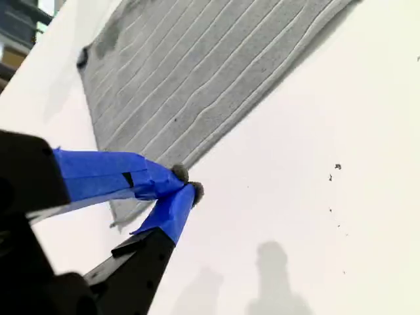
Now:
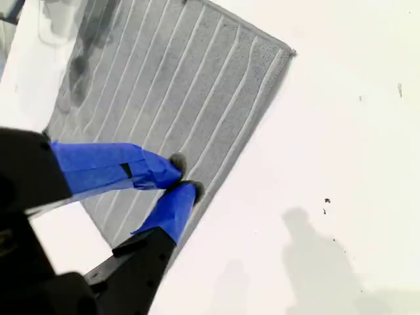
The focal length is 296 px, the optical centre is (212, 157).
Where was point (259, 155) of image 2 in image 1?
[278, 110]
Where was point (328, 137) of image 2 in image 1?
[360, 99]
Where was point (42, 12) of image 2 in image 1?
out of view
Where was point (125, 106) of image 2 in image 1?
[162, 45]
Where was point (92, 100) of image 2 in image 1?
[134, 36]
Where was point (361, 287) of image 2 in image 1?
[347, 269]
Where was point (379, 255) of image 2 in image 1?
[378, 237]
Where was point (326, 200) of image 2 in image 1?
[337, 166]
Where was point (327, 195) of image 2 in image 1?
[339, 159]
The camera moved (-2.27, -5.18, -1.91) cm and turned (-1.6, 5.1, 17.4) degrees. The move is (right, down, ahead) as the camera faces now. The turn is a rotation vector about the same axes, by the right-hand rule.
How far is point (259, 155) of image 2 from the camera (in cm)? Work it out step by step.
Match in image 1: (278, 110)
Lens distortion: small
Without the rotation = (278, 110) rotated by (1.6, -5.1, -17.4) degrees = (233, 89)
Shift in y = 89 - 155 = -66 px
Pixels from centre = 89 - 157 = -68 px
Depth = (focal length · move down - pixels from centre · move ahead) / shift = (296 · (-5.18) - (-68) · (-1.91)) / (-66) = (-1533.28 - 129.88) / (-66) = -1663.16 / (-66) = 25.2 cm
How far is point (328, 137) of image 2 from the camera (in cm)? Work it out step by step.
Match in image 1: (360, 99)
Lens distortion: small
Without the rotation = (360, 99) rotated by (1.6, -5.1, -17.4) degrees = (306, 56)
Shift in y = 56 - 137 = -81 px
Pixels from centre = 56 - 157 = -101 px
Depth = (focal length · move down - pixels from centre · move ahead) / shift = (296 · (-5.18) - (-101) · (-1.91)) / (-81) = (-1533.28 - 192.91) / (-81) = -1726.19 / (-81) = 21.3 cm
